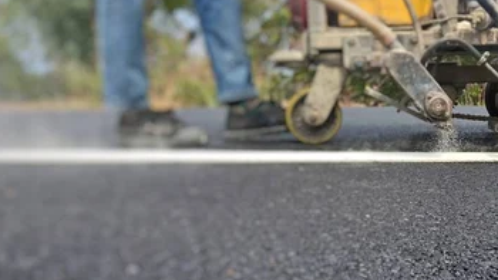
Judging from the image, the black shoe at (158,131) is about 0.23 m long.
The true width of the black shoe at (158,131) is 0.09 m.
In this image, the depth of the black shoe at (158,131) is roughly 2.34 m.
